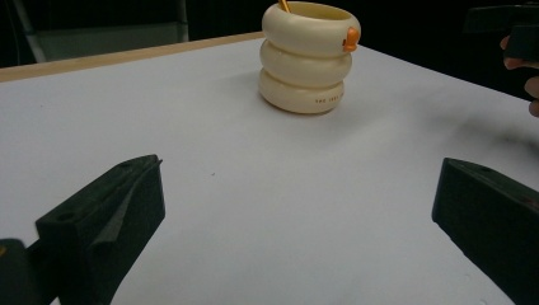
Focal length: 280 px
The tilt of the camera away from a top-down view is 52°.
